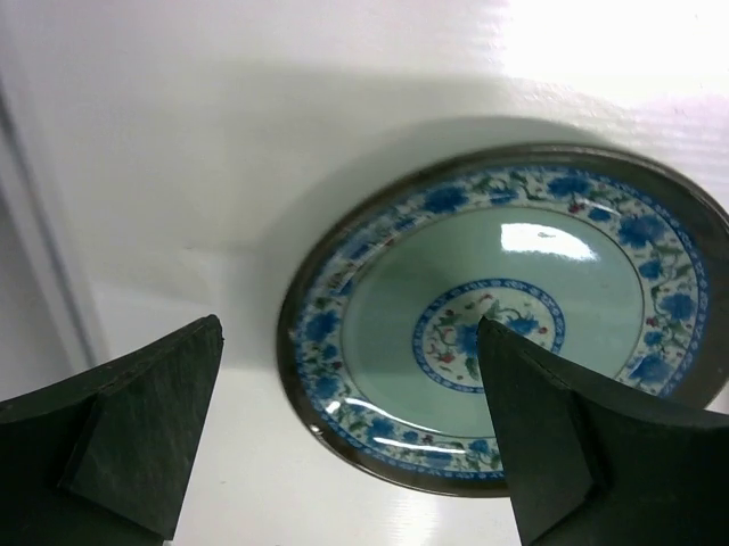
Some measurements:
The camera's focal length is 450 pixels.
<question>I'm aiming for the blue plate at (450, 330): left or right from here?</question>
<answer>From what I can see, right.</answer>
